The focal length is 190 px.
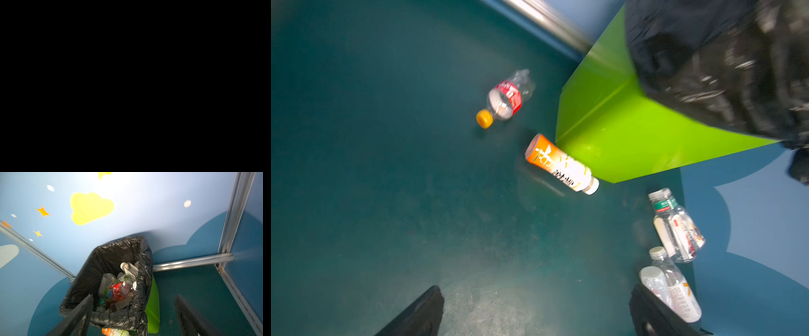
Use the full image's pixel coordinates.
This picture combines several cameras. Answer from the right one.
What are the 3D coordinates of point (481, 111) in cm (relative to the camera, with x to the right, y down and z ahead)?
(-10.6, -12.6, 35.9)

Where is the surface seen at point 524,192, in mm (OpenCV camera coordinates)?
(-27, 23, 403)

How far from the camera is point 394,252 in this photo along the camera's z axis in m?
0.285

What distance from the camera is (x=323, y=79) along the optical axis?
28.9 cm

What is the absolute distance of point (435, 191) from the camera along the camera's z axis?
32.7 centimetres

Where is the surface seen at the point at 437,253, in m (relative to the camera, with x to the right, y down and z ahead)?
(-0.162, 0.109, 0.309)

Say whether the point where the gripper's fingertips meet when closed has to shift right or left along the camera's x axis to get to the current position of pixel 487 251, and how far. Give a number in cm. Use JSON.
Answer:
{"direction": "left", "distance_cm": 9.0}

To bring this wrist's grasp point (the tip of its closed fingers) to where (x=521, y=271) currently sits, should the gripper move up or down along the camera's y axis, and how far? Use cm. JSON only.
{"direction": "down", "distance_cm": 11.0}

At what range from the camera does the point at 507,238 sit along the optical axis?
367mm

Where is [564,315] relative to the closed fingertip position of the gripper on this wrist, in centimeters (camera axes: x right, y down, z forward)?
(5.8, 20.7, 29.4)

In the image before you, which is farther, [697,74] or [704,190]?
[704,190]

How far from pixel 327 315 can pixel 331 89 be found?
30.5cm

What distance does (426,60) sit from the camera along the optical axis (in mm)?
367

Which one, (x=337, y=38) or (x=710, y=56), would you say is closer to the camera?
(x=710, y=56)

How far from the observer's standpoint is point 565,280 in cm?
40.5

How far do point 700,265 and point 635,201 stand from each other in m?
0.366

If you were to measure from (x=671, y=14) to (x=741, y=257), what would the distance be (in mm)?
724

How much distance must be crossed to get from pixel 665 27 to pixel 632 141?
0.172m

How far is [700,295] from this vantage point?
0.648 m

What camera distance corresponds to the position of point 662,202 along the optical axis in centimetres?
57.5

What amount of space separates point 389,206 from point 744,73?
0.484m

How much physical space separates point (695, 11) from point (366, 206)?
1.571ft

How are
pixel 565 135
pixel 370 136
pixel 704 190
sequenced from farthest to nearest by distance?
pixel 704 190 → pixel 565 135 → pixel 370 136

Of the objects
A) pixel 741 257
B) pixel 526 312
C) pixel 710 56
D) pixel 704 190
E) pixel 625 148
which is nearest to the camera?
pixel 710 56

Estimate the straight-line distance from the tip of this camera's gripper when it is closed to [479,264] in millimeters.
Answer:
275

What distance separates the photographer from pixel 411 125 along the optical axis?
0.331 meters

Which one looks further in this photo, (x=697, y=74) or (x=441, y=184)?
(x=441, y=184)
